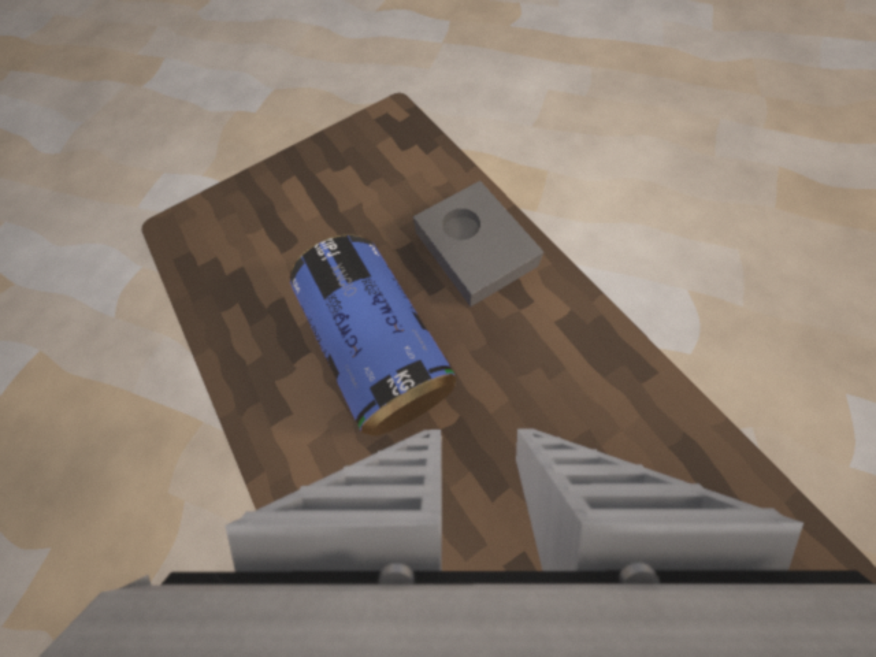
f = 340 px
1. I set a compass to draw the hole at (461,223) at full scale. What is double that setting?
3.1 centimeters.
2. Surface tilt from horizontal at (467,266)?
0 deg.
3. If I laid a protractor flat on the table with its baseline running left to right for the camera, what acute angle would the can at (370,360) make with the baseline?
60 deg.
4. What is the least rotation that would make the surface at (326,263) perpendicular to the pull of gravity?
4 deg.
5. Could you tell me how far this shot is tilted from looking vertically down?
21 deg.
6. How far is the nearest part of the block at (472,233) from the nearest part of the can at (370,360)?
4.2 centimeters.
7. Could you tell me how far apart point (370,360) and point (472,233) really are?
14.8 centimeters.
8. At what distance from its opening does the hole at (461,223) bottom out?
1.0 centimeters.
